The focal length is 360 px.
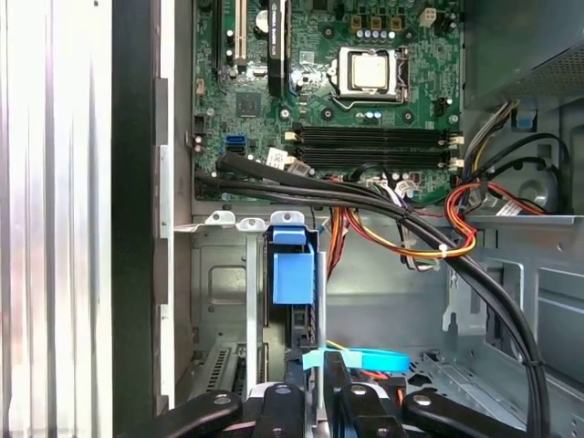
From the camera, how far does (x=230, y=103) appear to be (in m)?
0.323

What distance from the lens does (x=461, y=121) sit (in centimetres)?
34.3

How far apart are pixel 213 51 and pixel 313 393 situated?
0.286 metres

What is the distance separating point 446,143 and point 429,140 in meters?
0.015

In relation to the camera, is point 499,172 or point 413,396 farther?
point 499,172

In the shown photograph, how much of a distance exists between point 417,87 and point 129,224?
0.939ft

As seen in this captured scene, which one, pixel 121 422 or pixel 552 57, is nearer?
pixel 121 422

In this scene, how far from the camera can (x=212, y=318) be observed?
337 millimetres

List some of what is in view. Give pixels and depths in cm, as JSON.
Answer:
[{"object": "motherboard", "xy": [310, 54], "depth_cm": 32.8}]

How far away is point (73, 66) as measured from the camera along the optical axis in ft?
1.086

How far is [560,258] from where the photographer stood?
0.219 m

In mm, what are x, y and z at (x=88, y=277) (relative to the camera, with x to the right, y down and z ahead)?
(-190, 51, 335)

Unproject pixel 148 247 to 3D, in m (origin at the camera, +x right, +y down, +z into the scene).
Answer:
(-0.066, 0.011, 0.165)

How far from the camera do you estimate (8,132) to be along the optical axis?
1.076ft

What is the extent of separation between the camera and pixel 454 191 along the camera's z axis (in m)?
0.310

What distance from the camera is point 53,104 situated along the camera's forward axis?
33.0cm

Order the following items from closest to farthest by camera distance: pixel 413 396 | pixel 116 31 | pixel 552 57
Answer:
pixel 413 396
pixel 116 31
pixel 552 57

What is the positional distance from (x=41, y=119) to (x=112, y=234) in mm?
244
